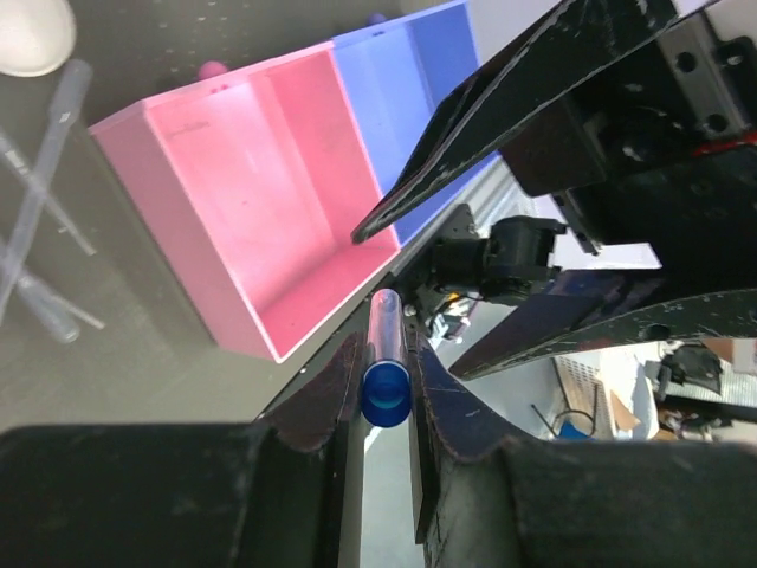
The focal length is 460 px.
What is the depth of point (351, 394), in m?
0.093
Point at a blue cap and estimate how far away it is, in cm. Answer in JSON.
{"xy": [387, 395], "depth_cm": 12.2}
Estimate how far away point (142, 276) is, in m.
0.297
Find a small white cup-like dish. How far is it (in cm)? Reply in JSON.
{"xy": [38, 28], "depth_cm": 24.1}
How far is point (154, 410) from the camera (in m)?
0.306
